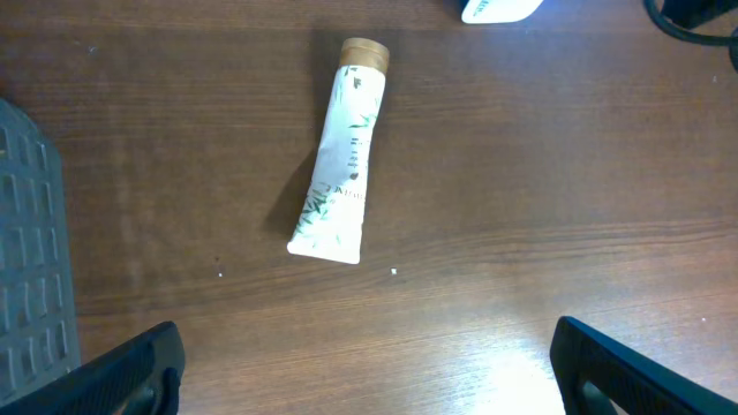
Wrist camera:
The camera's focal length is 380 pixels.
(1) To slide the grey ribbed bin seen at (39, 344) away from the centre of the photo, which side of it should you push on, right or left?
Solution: Right
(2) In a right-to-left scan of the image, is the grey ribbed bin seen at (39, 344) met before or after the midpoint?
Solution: After
